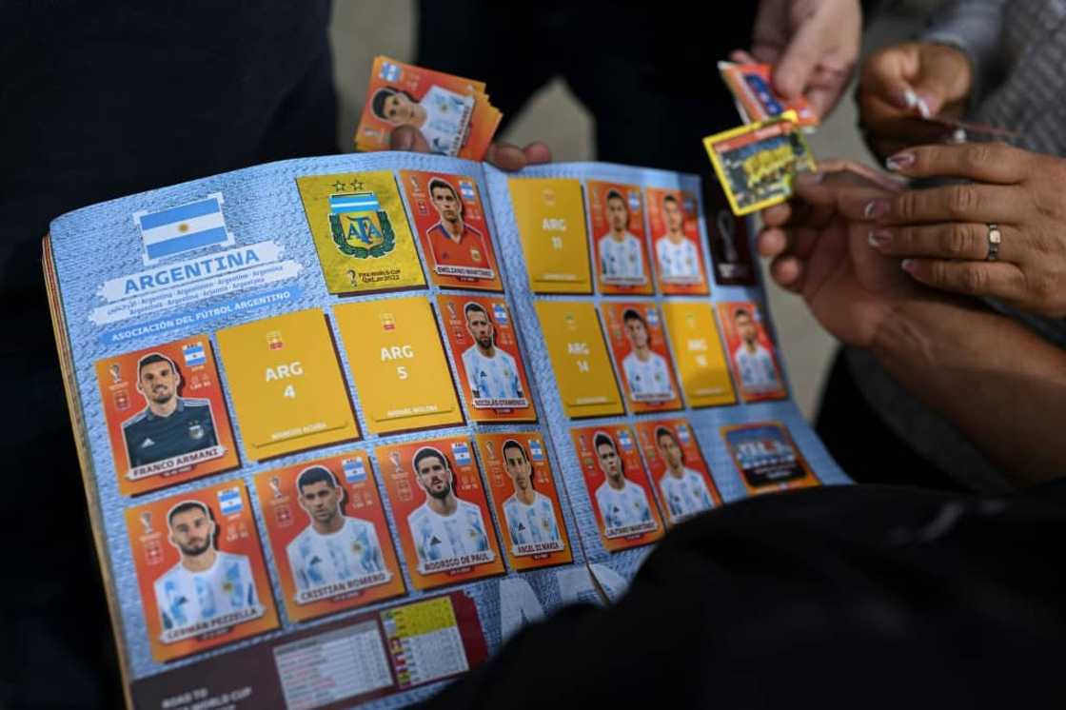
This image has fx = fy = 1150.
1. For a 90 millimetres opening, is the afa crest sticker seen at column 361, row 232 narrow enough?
yes
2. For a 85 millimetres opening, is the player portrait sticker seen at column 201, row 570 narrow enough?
yes
